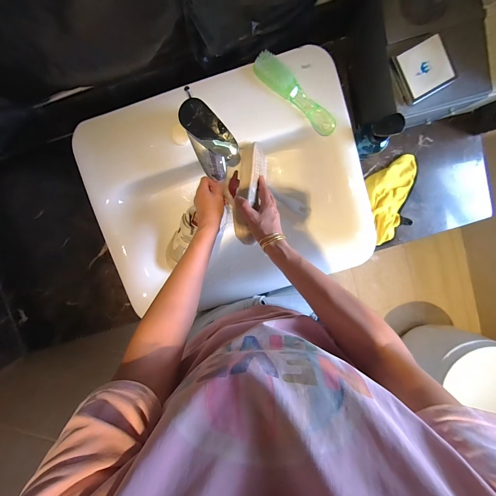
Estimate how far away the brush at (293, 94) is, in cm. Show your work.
Edge pixels: (256, 58), (334, 129)
Physical size across the view ≈ 20.0 cm
Size in the image = √((334 − 256)² + (129 − 58)²) = 105 px
Focal length ≈ 240 px
Depth = focal length × physical size / size in the image = 240 × 20.0 / 105 = 45.7 cm
